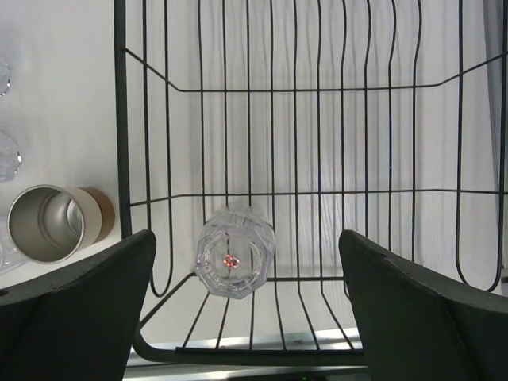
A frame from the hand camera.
Which way the tan cup at pixel <53, 221> moves to reach the black rack at pixel <249, 356>, left or right in the image: right.
toward the tan cup at pixel <53, 221>, the camera-relative depth direction for the black rack at pixel <249, 356>: farther
Along the image's vertical axis, the black rack at pixel <249, 356> is displaced from the tan cup at pixel <53, 221> in this direction: down.
